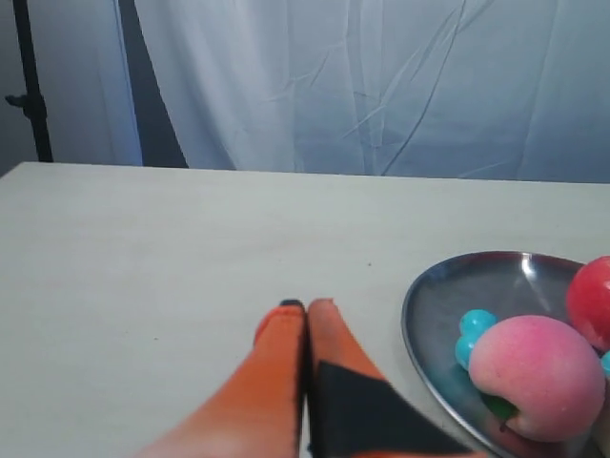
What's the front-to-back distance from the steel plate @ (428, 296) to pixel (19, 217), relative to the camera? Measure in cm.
13.4

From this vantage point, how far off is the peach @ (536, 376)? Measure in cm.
27.7

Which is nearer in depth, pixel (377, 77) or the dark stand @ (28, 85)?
dark stand @ (28, 85)

